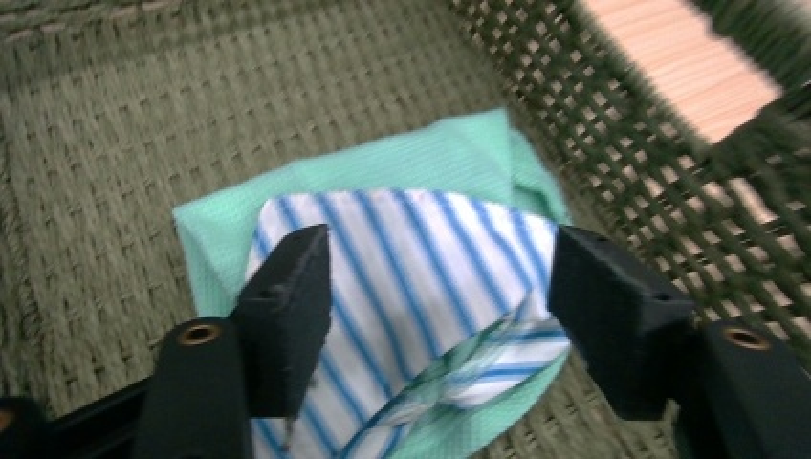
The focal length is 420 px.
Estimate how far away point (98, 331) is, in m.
0.169
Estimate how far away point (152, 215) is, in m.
0.191
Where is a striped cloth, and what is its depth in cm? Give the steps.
Pixel: (440, 253)
Endpoints: (402, 193), (411, 422)
Apparent span = sqrt((411 - 402)^2 + (422 - 193)^2) = 229 px
Actual span: about 8.8 cm
Distance = focal length * actual span / apparent span = 420 * 8.8 / 229 = 16.1 cm
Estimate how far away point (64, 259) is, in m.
0.179
